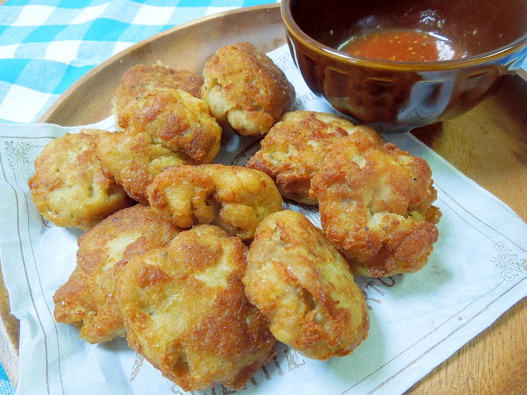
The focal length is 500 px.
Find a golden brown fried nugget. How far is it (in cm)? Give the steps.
Pixel: (304, 288)
Opposite edges: (263, 219), (345, 354)
Span in the image = √((345 - 263)² + (354 - 219)²) = 158 px
Actual span ≈ 5.3 cm
Depth = focal length · actual span / span in the image = 500 · 5.3 / 158 = 16.8 cm
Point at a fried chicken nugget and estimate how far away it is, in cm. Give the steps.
Pixel: (194, 311)
Opposite edges: (159, 248), (238, 389)
Span in the image = √((238 - 159)² + (389 - 248)²) = 162 px
Actual span ≈ 5.7 cm
Depth = focal length · actual span / span in the image = 500 · 5.7 / 162 = 17.6 cm
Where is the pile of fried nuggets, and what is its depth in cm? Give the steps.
Pixel: (224, 210)
Opposite edges: (44, 216), (436, 229)
Span in the image = √((436 - 44)² + (229 - 216)²) = 392 px
Actual span ≈ 15.4 cm
Depth = focal length · actual span / span in the image = 500 · 15.4 / 392 = 19.6 cm
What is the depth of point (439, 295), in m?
0.202
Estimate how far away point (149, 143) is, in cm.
21.7
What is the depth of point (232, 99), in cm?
23.1
